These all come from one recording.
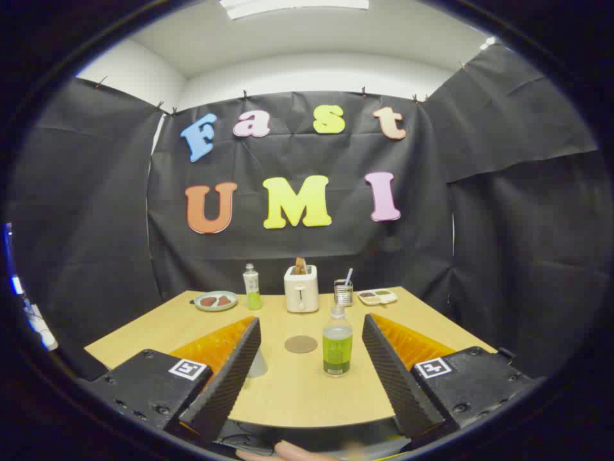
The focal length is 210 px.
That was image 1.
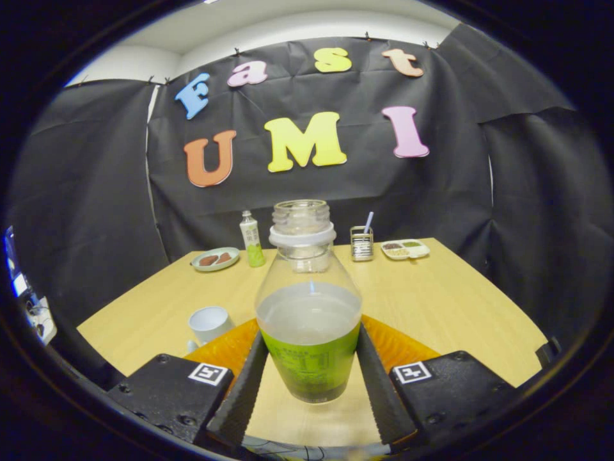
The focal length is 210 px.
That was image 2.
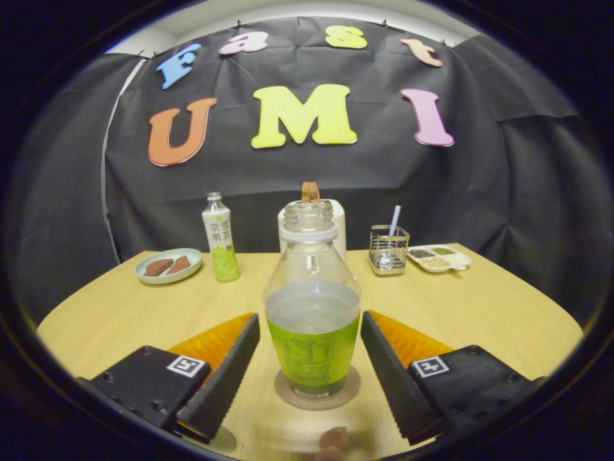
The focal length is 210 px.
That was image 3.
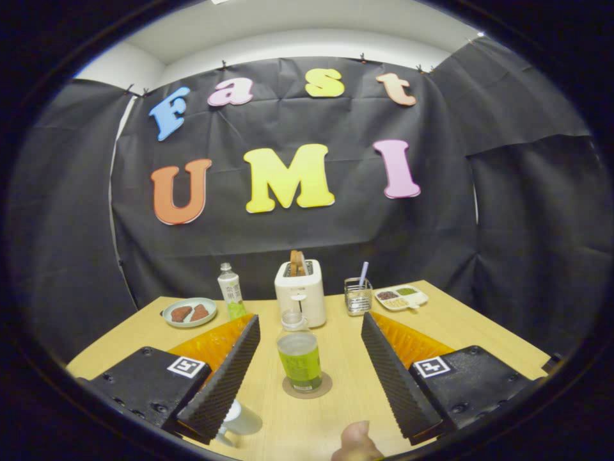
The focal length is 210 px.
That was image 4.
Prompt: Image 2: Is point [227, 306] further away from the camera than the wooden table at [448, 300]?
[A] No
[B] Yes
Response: [B]

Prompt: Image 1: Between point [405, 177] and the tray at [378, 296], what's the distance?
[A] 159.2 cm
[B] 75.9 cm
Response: [B]

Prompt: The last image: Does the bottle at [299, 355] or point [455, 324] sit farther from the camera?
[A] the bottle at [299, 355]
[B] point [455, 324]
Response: [B]

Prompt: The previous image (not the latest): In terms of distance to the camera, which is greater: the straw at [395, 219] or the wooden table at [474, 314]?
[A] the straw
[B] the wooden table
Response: [A]

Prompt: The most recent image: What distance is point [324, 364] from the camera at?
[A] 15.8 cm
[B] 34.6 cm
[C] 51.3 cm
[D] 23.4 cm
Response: [B]

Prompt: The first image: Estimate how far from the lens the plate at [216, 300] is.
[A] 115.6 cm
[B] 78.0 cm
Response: [B]

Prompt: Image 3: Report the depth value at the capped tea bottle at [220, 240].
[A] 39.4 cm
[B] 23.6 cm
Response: [A]

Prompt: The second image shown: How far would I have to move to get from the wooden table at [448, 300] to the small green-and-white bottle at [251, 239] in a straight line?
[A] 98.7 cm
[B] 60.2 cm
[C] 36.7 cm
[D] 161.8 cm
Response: [B]

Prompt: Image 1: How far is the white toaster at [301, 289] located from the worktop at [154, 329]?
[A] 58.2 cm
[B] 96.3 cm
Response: [A]

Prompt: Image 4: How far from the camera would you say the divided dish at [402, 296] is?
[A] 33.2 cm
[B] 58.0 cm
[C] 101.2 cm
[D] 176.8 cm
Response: [B]

